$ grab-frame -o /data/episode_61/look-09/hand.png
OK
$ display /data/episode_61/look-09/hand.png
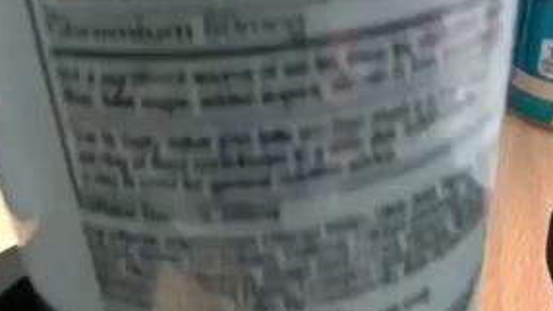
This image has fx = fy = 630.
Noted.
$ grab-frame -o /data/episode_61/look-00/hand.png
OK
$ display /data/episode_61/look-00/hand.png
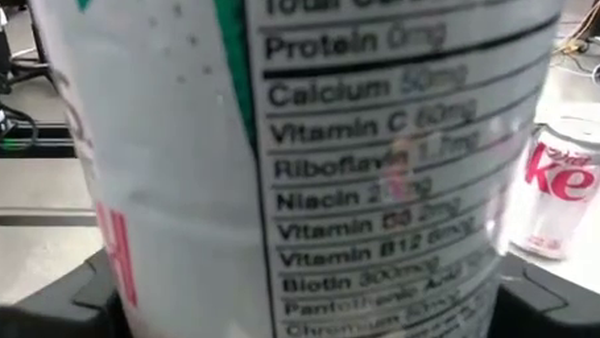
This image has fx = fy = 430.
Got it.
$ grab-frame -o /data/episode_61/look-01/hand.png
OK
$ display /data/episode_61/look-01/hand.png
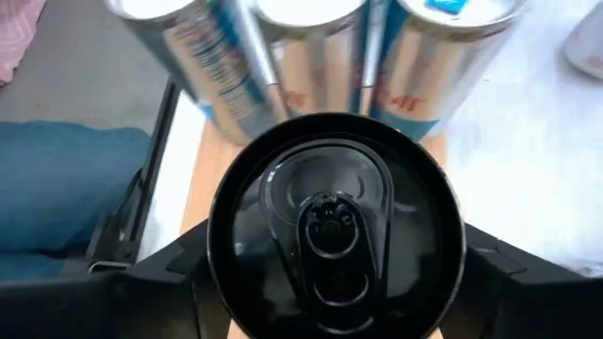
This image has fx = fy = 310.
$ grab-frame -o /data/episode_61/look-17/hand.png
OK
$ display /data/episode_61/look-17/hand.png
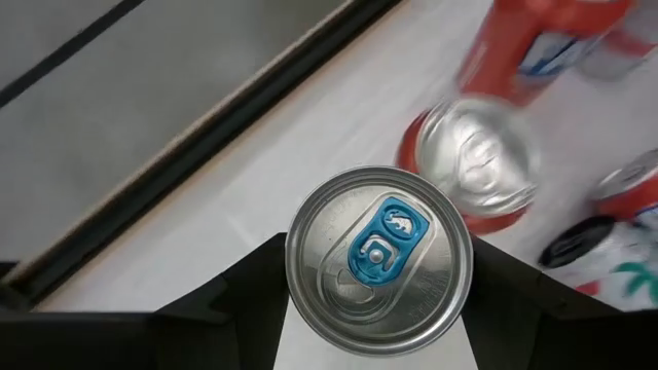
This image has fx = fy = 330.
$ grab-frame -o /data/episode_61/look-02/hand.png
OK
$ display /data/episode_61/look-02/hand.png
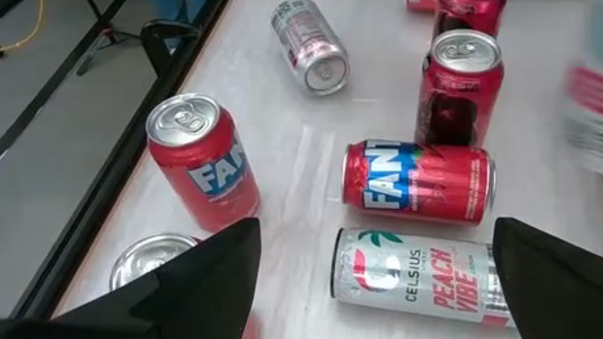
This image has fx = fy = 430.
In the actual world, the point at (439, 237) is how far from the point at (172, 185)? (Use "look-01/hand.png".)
From the point at (439, 237) to the point at (172, 185) it is 27cm.
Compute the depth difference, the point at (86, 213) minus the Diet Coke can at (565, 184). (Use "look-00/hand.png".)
Subtracting the depth of the Diet Coke can at (565, 184) from that of the point at (86, 213) gives 7cm.
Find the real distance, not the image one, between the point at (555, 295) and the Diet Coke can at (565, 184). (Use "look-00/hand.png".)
From the point at (555, 295) to the Diet Coke can at (565, 184) it is 36cm.
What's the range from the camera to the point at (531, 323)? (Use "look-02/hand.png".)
The point at (531, 323) is at a depth of 9cm.
